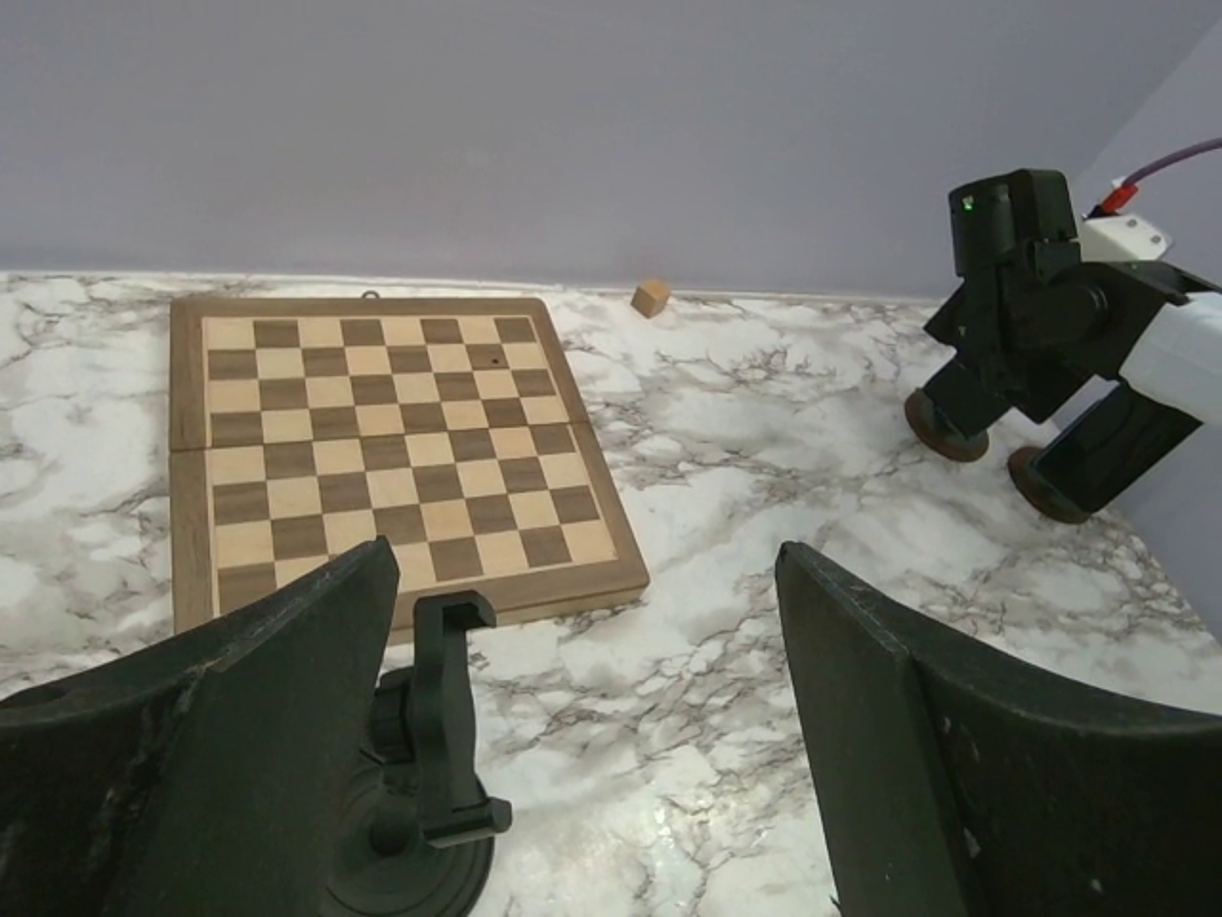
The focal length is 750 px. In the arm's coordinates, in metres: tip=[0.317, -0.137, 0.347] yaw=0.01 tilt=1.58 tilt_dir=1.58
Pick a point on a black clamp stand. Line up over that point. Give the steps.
Black clamp stand: pixel (422, 822)
Going straight down, the gripper lands at: (477, 773)
Gap right in the picture ≈ -0.015 m
Gap up in the picture ≈ -0.020 m
Picture right, in the arm's axes = (cos(yaw), sin(yaw)) = (cos(0.01), sin(0.01)) = (1.000, 0.010)
Picture up, in the arm's axes = (-sin(yaw), cos(yaw)) = (-0.010, 1.000)
Move = gap right × picture right + gap up × picture up = -0.015 × (1.000, 0.010) + (-0.020) × (-0.010, 1.000) = (-0.015, -0.020) m
Target = tip + move = (0.317, -0.137) + (-0.015, -0.020) = (0.302, -0.157) m
Length of the move = √((-0.015)² + (-0.020)²) = 0.025 m
Lined up already (within 0.02 m)? 0.025 ≥ 0.02, so no
